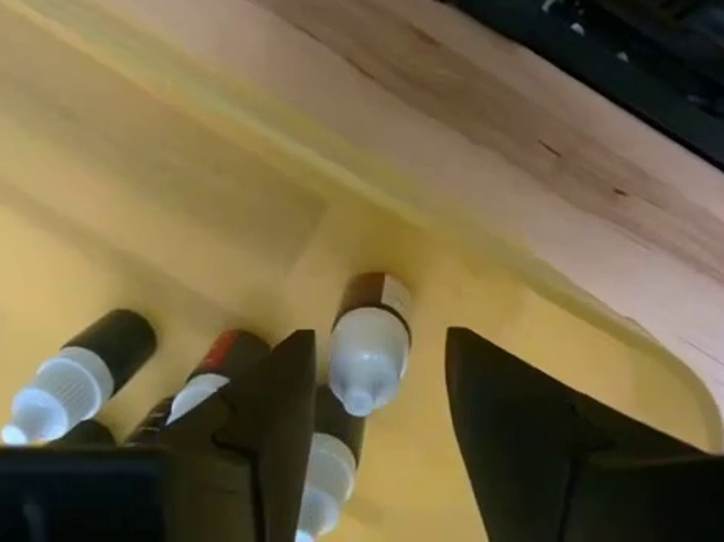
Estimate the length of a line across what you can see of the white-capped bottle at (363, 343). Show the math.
Physical span ≈ 1.7 cm
Edges: (332, 338), (408, 351)
Span in the image = √((408 − 332)² + (351 − 338)²) = 77 px
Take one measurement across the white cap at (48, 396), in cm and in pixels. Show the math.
Physical span ≈ 1.4 cm
Edges: (33, 381), (76, 424)
Span in the image = √((76 − 33)² + (424 − 381)²) = 61 px
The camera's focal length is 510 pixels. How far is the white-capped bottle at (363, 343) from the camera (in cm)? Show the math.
Depth = focal length × physical span / span in the image = 510 × 1.7 / 77 = 11.3 cm
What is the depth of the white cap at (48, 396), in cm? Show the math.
Depth = focal length × physical span / span in the image = 510 × 1.4 / 61 = 11.7 cm
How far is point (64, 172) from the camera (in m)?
0.141
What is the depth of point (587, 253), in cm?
12.8
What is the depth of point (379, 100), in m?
0.123
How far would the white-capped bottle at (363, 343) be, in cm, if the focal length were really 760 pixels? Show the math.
Depth = focal length × physical span / span in the image = 760 × 1.7 / 77 = 16.8 cm
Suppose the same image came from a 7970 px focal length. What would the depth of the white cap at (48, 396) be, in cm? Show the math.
Depth = focal length × physical span / span in the image = 7970 × 1.4 / 61 = 182.9 cm
